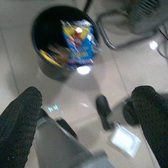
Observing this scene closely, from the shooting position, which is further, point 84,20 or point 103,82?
point 103,82

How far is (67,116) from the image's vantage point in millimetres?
681

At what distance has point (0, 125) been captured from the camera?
0.060 m

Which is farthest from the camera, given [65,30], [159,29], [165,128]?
[159,29]

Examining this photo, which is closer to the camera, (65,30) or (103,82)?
(65,30)

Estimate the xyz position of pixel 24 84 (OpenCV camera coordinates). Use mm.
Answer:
(-276, 4, 642)

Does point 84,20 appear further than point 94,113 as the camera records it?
No

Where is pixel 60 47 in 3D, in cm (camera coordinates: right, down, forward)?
(-10.9, -17.3, 66.7)

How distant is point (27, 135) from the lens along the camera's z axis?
0.072 m

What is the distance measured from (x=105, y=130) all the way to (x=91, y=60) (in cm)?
39.8

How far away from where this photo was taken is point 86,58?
479 millimetres

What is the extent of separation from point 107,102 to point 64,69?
352 mm

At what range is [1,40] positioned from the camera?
0.647 meters

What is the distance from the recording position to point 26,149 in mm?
70

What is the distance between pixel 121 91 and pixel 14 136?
77.4 centimetres

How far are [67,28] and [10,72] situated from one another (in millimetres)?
354

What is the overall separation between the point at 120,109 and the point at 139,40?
57.5 centimetres

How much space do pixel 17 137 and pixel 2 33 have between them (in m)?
0.741

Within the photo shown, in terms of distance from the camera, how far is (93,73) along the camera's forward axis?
76.4cm

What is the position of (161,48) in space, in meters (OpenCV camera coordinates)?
(0.508, -0.235, 0.956)

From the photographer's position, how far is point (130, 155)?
28.30 inches

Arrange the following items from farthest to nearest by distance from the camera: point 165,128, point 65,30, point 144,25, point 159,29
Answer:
1. point 159,29
2. point 144,25
3. point 65,30
4. point 165,128

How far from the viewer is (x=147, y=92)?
91 mm
